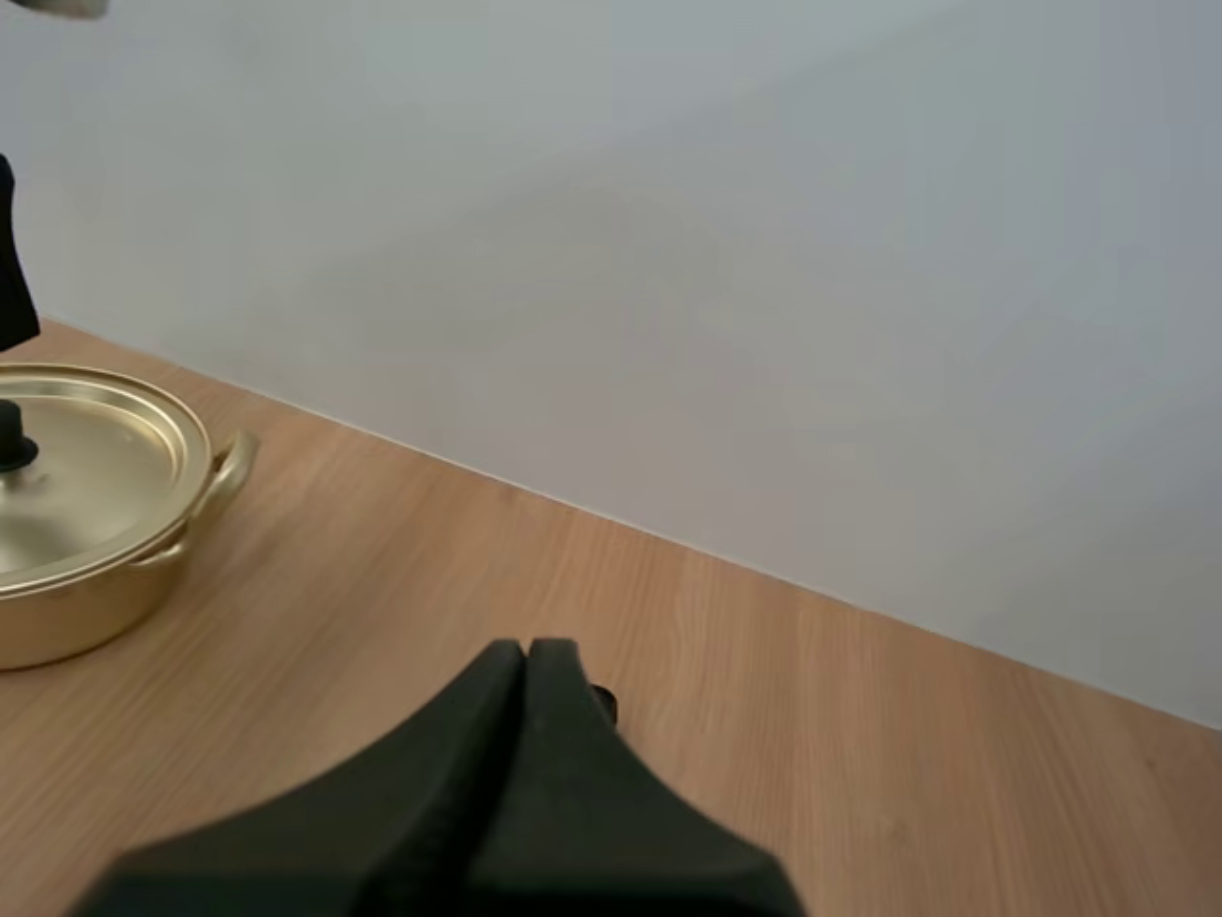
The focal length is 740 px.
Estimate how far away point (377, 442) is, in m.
0.529
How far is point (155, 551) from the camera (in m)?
0.330
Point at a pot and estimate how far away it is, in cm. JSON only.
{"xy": [117, 486], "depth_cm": 35.0}
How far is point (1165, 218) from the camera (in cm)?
35.7
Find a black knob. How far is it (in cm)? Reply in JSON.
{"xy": [20, 449], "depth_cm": 33.3}
